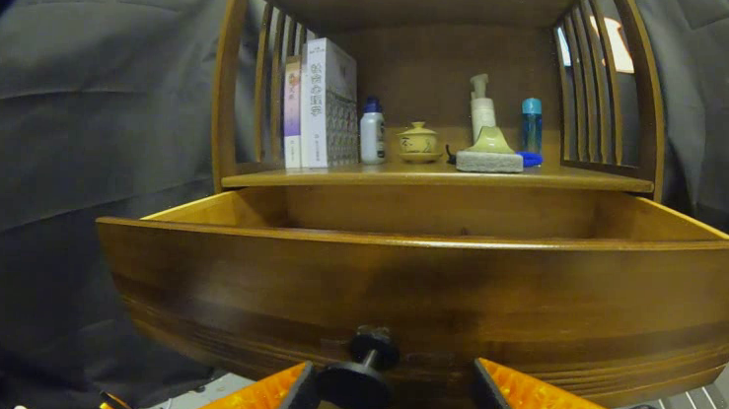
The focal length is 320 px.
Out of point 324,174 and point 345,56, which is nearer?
point 324,174

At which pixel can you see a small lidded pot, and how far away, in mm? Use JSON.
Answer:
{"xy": [419, 142], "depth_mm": 549}

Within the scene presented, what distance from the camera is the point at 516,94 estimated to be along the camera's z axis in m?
0.597

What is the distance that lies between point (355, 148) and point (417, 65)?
0.257m

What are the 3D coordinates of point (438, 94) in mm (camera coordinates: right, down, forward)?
(153, -274, 644)

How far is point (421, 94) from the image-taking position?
654 millimetres

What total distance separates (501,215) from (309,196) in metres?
0.290

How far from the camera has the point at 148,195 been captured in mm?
826

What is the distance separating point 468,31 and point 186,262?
72.4 centimetres

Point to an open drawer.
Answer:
(433, 296)

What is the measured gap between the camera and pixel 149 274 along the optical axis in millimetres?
208

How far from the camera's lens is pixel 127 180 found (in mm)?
774

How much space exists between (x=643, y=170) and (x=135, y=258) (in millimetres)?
511

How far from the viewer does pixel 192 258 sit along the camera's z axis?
0.184 m

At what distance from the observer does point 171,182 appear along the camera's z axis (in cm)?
88.4

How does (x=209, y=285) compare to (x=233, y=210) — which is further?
(x=233, y=210)

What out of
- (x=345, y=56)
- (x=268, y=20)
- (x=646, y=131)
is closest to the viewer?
(x=646, y=131)

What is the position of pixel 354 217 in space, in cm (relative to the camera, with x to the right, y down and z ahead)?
(-1.5, 2.2, 48.7)

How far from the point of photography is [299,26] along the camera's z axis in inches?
23.52
